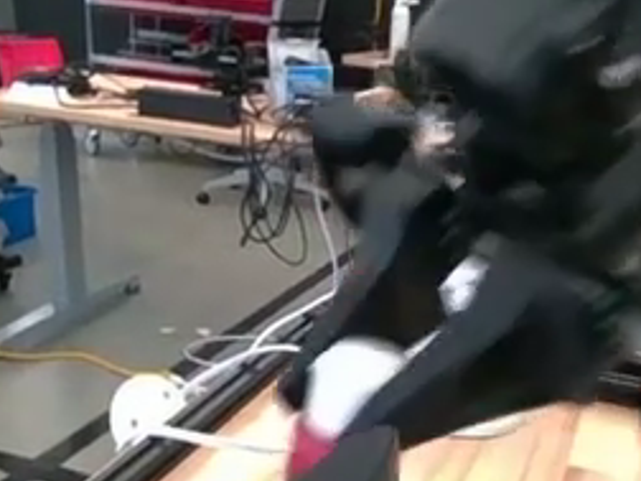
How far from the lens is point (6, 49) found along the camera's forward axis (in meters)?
2.555

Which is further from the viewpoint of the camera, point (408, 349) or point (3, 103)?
point (3, 103)

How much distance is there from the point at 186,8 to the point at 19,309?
2.381m

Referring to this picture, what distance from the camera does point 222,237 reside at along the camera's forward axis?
3905mm

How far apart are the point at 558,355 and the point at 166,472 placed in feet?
1.232

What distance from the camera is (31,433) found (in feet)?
7.344

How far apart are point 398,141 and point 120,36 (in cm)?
506.6

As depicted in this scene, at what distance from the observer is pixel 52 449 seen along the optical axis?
2.157 m

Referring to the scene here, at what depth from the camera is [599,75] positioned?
0.709ft

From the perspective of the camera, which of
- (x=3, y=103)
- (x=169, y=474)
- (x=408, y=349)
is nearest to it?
(x=408, y=349)

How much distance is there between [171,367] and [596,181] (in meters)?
2.481

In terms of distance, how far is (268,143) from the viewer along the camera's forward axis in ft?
6.968

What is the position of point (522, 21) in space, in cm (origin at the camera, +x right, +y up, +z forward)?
(5.3, 5.7, 21.6)

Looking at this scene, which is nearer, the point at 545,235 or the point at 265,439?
the point at 545,235

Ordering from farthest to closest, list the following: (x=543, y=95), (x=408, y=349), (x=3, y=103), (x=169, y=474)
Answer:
(x=3, y=103) → (x=169, y=474) → (x=408, y=349) → (x=543, y=95)

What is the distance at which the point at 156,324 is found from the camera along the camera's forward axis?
2.959 m

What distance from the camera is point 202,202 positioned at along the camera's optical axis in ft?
14.648

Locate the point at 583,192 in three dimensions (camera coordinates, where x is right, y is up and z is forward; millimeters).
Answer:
(74, 14, 224)

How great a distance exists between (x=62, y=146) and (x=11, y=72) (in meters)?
0.327

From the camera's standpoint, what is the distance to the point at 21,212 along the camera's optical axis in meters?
3.361

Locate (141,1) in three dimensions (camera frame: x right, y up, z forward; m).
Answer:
(-0.952, 1.304, 4.936)

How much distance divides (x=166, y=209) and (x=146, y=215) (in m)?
0.145

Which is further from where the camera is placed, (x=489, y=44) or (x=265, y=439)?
(x=265, y=439)
